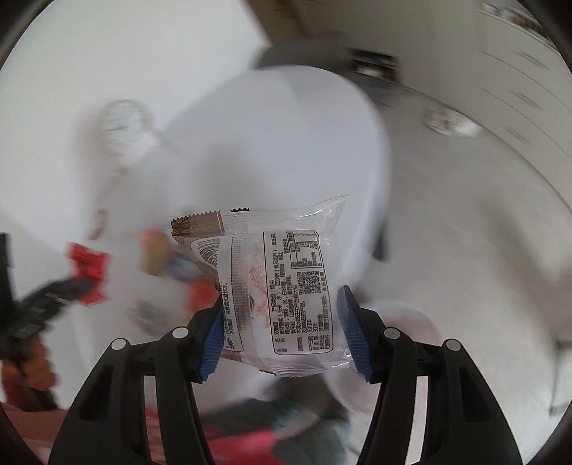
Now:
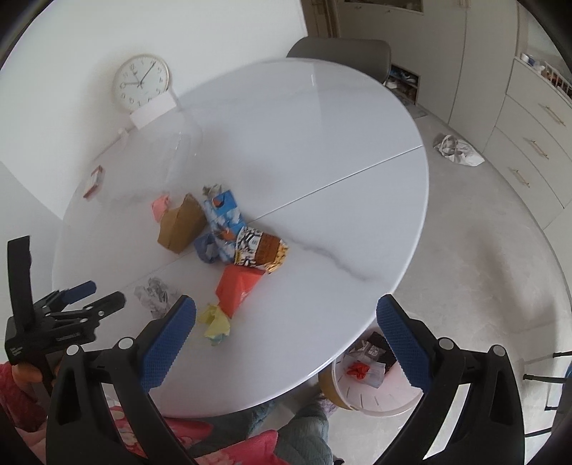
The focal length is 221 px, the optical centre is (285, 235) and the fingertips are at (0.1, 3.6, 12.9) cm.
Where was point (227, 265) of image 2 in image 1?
[198, 281]
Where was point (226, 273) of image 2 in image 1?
[197, 289]
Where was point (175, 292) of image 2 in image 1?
[159, 309]
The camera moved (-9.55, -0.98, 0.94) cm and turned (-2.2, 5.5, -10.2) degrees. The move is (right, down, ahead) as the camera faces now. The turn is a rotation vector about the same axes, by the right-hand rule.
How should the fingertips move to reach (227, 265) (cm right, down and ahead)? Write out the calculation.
Same point in image 1: (198, 281)
Lens distortion: too large to triangulate
Depth by eye ~ 28.7 cm
Right of the camera ~ -7.8 cm
Down from the camera ~ 4.0 cm
From the fingertips = (right, down, depth) - fingertips = (-7.8, 4.0, 28.7) - (0.1, 3.6, 12.9) = (-7.9, 0.4, 15.8) cm
Would closing now pinch that exact spot? no
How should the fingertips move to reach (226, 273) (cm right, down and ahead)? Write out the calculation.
Same point in image 1: (197, 289)
Lens distortion: too large to triangulate
Depth by eye ~ 27.6 cm
Right of the camera ~ -7.7 cm
Down from the camera ~ 4.9 cm
From the fingertips = (right, down, depth) - fingertips = (-7.7, 4.9, 27.6) - (0.1, 3.6, 12.9) = (-7.8, 1.3, 14.7) cm
Would closing now pinch that exact spot? no
